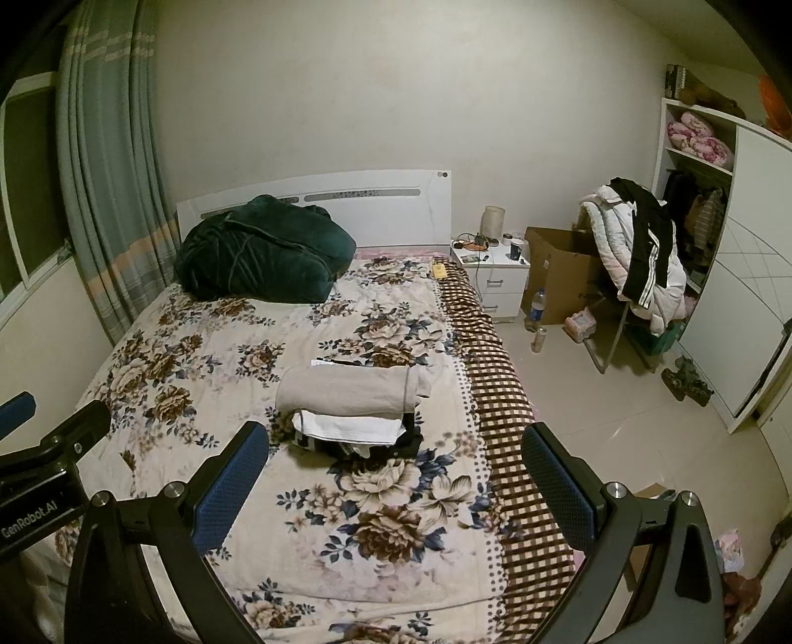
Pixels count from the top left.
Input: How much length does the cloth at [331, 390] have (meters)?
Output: 0.371
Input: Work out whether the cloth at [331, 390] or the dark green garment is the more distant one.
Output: dark green garment
